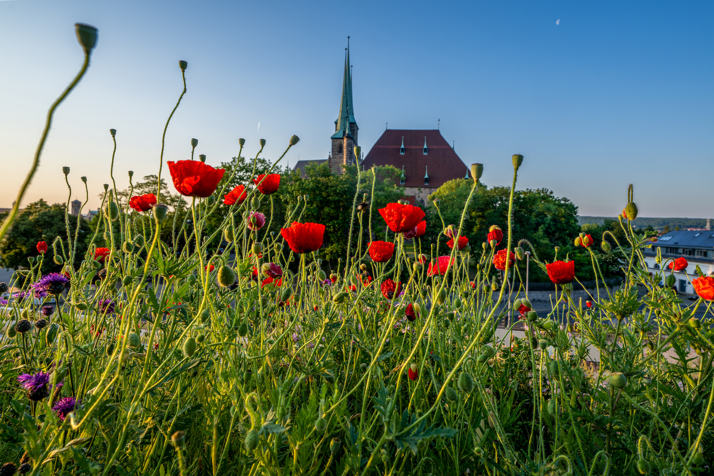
distance camera to the red poppy flower at (194, 177) = 54.3 cm
the point at (199, 178) depth from viewpoint = 54.3 cm
the point at (199, 178) ↔ the red poppy flower at (194, 177) distance = 0.7 cm
